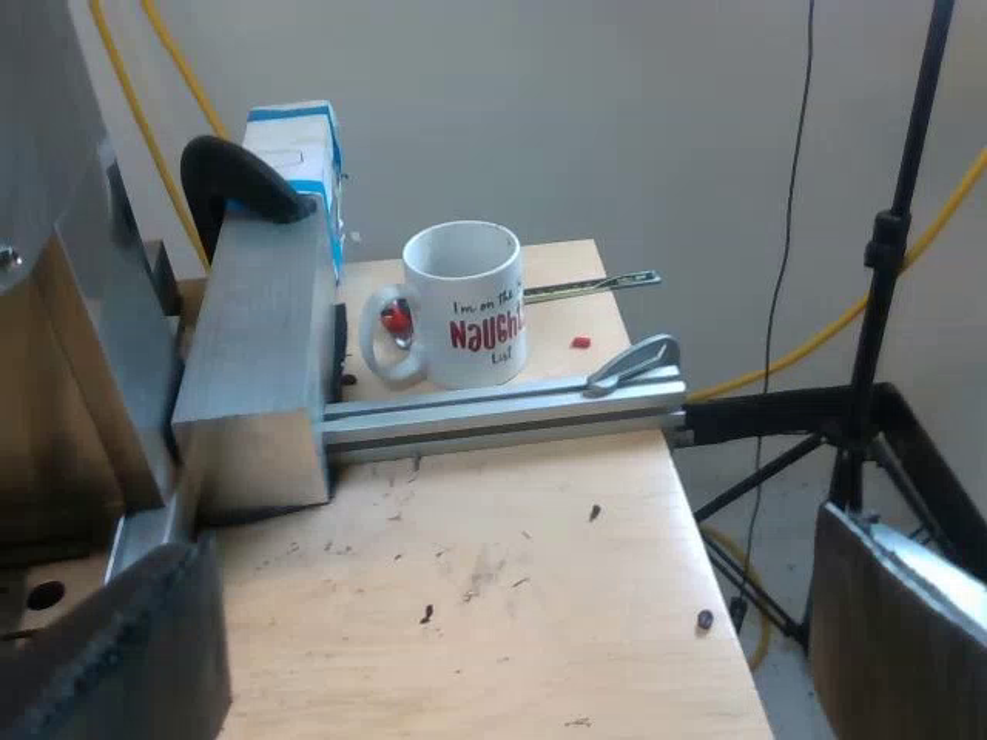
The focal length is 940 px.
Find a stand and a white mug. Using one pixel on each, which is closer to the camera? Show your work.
Stand: pixel (861, 417), depth ≈ 106.9 cm
White mug: pixel (464, 289), depth ≈ 61.8 cm
Depths: 61.8 < 106.9
Answer: white mug
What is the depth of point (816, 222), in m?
1.35
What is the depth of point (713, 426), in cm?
161.9
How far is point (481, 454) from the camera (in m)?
0.62
